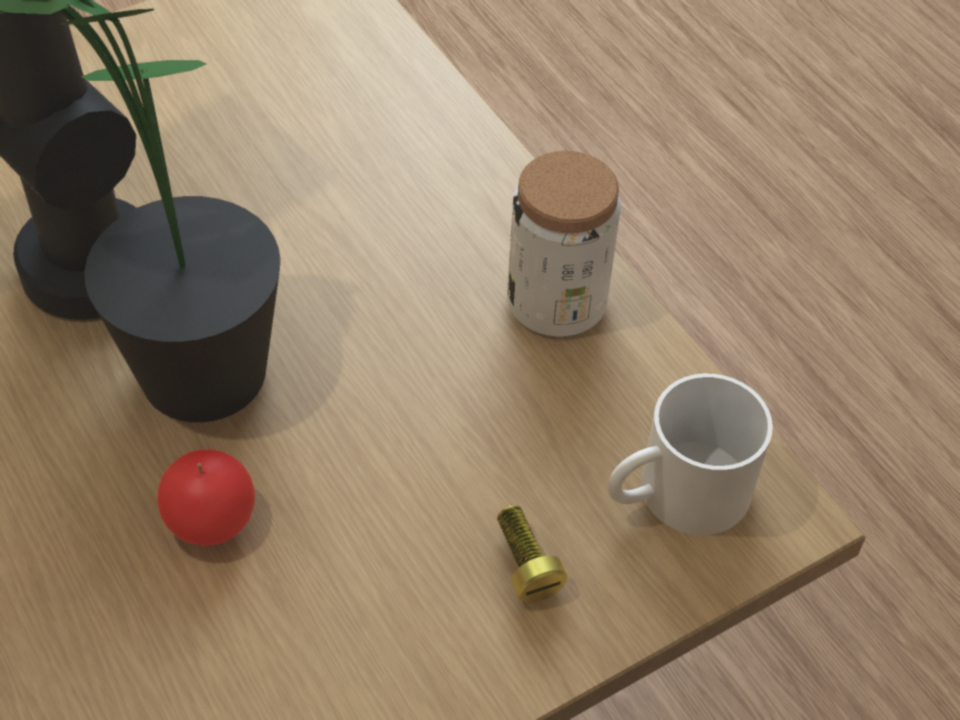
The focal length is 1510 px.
Point (446, 49) or the jar located at (562, 242): which one is nearer the camera? Format: JSON
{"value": "jar located at (562, 242)"}
How far is the mug located at (706, 436) from the jar located at (562, 242) in centimeters? Format: JSON
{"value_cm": 18.2}
Work out how far the bolt located at (530, 560) is from the camera's viewpoint. Answer in centimeters. Format: JSON
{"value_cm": 105.0}
Check whether point (532, 327) lies at a greater depth than point (362, 671). Format: JSON
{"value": true}
Give the depth of the mug located at (706, 436) relative to the camera. Answer in centimeters. Format: JSON
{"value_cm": 113.7}
Need depth of point (86, 62) from the camera. Answer in centimeters. Format: JSON
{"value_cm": 139.3}
